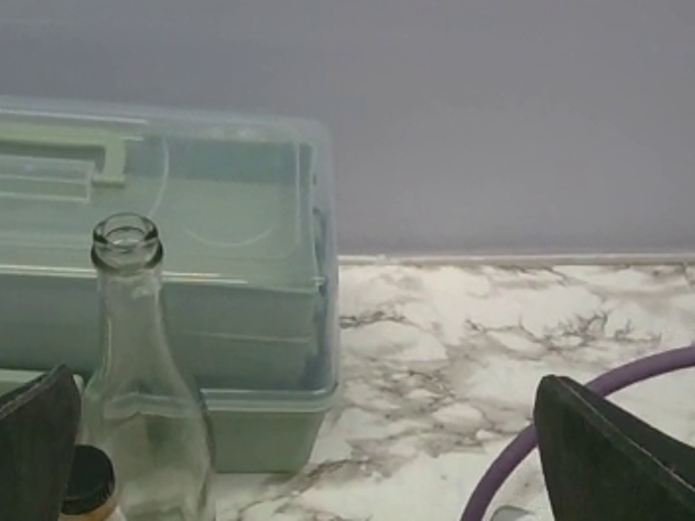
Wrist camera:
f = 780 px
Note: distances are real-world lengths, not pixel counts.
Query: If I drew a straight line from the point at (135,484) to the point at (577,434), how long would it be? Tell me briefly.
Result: Close to 36 centimeters.
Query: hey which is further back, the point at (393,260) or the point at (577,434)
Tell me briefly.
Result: The point at (393,260) is deeper.
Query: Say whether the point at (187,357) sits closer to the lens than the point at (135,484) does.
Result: nope
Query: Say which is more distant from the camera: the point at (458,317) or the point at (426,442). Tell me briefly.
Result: Looks like the point at (458,317).
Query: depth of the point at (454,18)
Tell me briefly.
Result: The depth is 65 centimeters.
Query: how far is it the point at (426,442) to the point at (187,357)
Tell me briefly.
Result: It comes to 24 centimeters.
